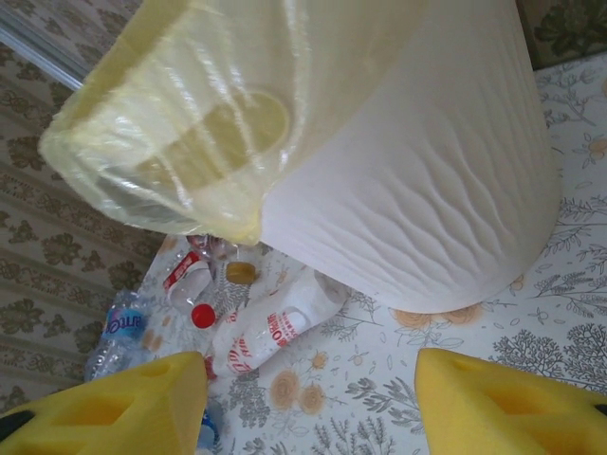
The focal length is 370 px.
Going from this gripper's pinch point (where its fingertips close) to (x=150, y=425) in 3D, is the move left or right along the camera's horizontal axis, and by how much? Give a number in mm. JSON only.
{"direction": "left", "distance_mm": 28}

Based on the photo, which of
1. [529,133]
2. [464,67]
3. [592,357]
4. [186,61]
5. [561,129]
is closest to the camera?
[186,61]

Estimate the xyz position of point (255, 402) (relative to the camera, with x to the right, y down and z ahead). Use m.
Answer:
(-0.058, 0.200, 0.420)

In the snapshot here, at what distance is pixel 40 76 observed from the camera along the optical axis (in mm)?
714

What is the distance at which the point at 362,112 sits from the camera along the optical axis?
6.13 inches

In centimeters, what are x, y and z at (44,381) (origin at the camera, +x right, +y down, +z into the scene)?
(-51.6, 30.4, 72.0)

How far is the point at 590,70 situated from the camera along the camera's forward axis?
344 mm

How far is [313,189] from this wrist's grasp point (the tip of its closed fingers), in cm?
10.6

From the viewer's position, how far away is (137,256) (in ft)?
2.76

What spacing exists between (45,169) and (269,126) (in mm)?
761

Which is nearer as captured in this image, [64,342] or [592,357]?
[592,357]

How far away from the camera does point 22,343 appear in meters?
0.70

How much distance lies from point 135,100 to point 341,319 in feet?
1.04

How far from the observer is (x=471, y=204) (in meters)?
0.22

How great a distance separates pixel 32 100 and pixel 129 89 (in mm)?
768

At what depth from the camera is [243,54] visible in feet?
0.41

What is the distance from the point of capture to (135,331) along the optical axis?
67.1 cm

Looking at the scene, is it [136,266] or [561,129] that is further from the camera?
[136,266]

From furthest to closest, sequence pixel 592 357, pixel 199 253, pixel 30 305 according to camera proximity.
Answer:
pixel 30 305 → pixel 199 253 → pixel 592 357

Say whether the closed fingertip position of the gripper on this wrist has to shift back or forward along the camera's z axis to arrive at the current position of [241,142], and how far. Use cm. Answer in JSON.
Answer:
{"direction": "forward", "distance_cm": 6.1}

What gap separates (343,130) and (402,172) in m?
0.04

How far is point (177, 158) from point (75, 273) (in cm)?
74.8

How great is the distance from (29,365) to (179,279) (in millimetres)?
396

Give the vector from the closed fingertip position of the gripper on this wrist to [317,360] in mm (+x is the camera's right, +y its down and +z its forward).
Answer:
(10, 106, 299)

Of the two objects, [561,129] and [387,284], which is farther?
[561,129]

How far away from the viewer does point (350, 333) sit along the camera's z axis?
1.251ft

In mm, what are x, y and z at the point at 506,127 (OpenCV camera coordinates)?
(109, -54, 199)
